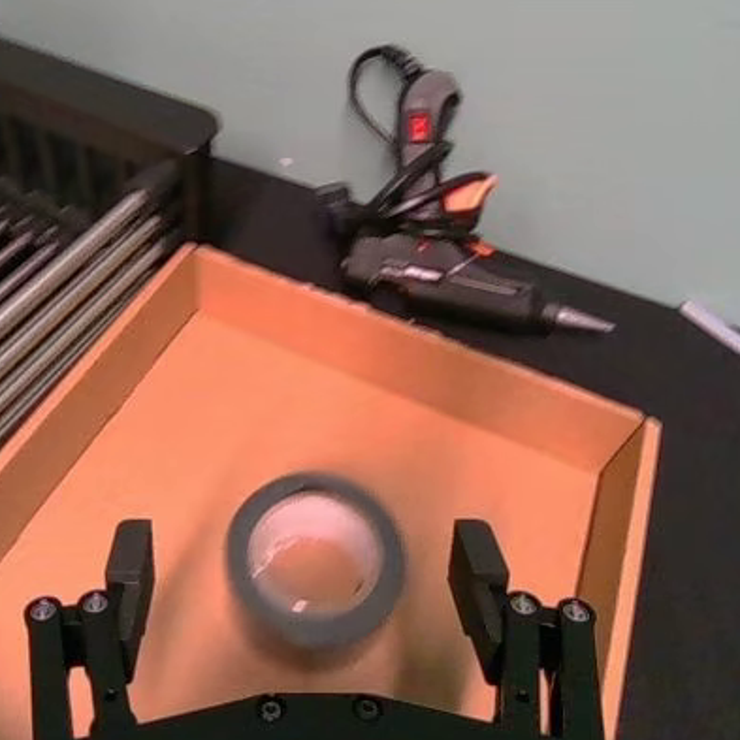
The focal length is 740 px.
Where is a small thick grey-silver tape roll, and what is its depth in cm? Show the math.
Position in the image: (307, 507)
Endpoints: (251, 496), (379, 623)
Span in the image = √((379 - 251)² + (623 - 496)²) = 180 px
Physical span ≈ 5.9 cm
Depth = focal length × physical span / span in the image = 740 × 5.9 / 180 = 24.3 cm
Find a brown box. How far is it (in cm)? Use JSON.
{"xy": [238, 379], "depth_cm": 32.5}
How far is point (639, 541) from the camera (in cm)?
23.8
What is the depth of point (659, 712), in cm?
23.9
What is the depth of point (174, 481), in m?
0.29
